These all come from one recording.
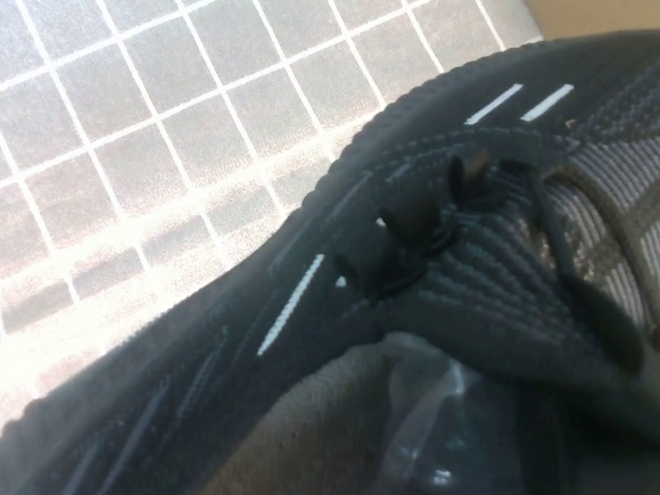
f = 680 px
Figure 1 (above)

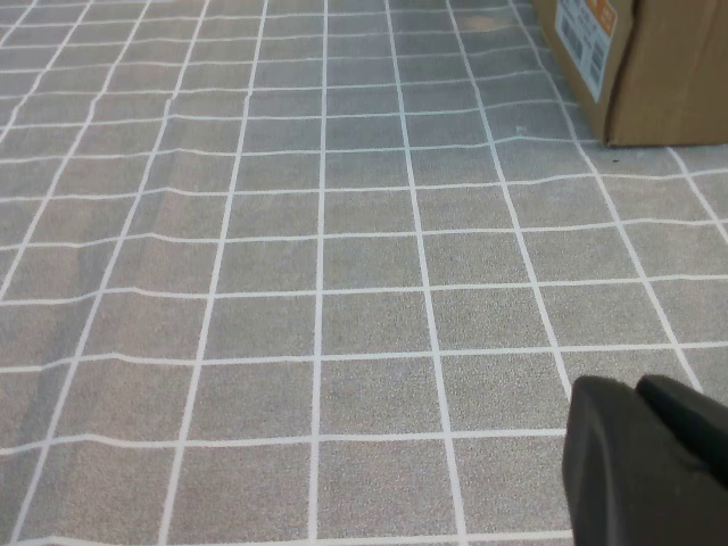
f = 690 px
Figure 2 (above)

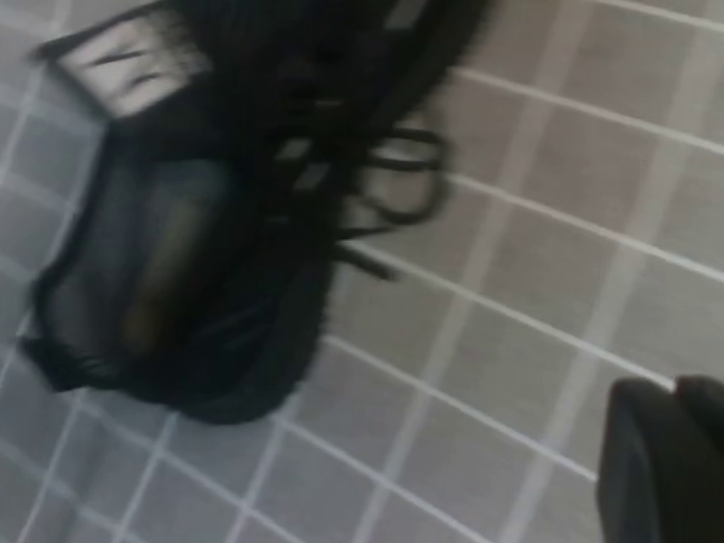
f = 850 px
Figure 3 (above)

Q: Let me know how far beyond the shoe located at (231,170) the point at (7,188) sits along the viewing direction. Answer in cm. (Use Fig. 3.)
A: 13.2 cm.
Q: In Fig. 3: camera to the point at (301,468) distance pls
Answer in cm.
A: 33.7 cm.
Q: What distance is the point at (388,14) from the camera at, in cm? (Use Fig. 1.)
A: 40.0 cm.
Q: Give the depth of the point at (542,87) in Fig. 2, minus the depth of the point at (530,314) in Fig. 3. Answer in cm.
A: 13.2 cm.
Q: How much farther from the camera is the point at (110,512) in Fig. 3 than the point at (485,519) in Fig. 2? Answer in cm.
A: 14.1 cm.
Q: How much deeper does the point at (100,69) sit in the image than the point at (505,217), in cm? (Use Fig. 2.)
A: 12.9 cm.
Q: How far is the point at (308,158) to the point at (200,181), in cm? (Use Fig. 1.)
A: 6.2 cm.
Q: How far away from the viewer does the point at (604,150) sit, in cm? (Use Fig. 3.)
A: 30.8 cm.
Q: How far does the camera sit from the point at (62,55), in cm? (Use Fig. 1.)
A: 37.5 cm.
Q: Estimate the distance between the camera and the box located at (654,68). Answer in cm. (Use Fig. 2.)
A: 35.2 cm.
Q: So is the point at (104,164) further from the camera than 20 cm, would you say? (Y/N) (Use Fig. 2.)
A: Y.
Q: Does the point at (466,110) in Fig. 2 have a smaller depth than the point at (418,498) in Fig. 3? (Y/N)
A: N.
